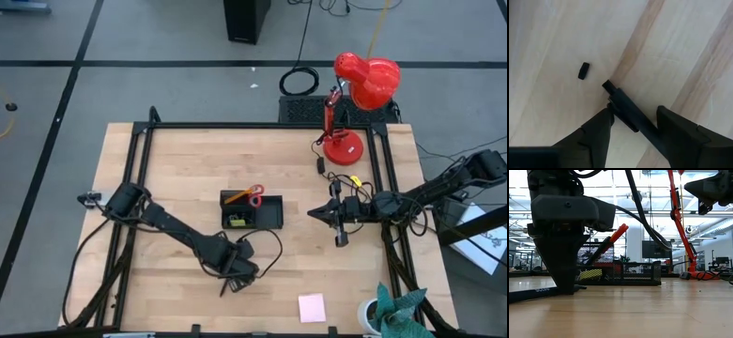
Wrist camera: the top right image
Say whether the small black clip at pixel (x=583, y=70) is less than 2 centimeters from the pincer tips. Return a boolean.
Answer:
false
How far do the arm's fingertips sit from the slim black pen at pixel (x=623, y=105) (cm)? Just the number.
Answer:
1.3
